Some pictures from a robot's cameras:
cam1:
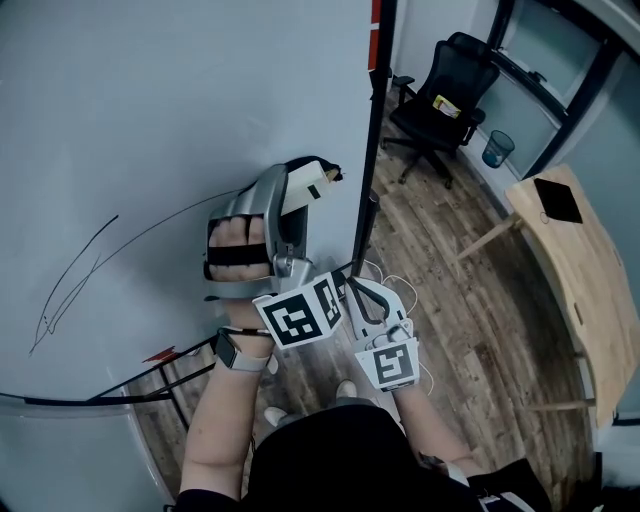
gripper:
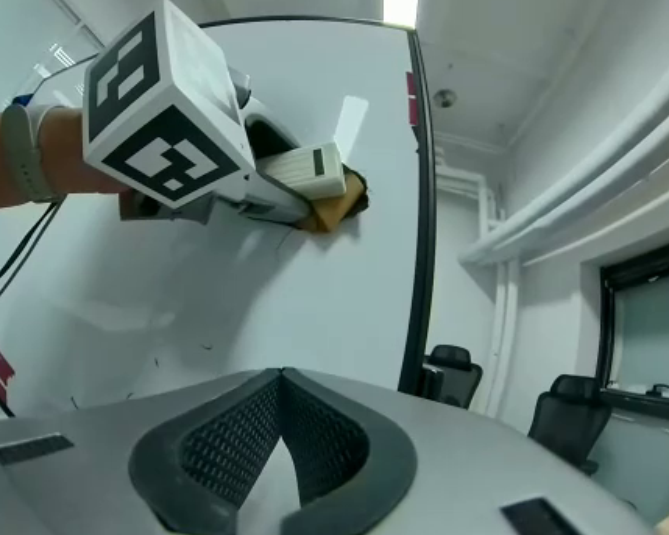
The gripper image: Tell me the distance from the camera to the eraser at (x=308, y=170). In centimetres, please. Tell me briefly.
Around 20.4 cm.
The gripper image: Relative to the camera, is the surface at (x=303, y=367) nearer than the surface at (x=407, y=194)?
Yep
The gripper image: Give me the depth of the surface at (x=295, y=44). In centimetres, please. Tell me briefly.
It's 29.4 cm away.
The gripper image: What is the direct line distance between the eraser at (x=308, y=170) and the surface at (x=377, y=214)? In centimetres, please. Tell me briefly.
Best guess: 8.7 cm.
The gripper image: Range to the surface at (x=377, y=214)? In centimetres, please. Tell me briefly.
The surface at (x=377, y=214) sits about 24.3 cm away.
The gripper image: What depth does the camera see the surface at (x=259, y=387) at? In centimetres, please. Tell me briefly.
The surface at (x=259, y=387) sits about 9.2 cm away.
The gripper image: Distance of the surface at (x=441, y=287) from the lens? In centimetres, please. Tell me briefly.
212.2 cm.
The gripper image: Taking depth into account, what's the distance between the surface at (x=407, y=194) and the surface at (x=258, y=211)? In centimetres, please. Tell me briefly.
Somewhere around 16.3 cm.
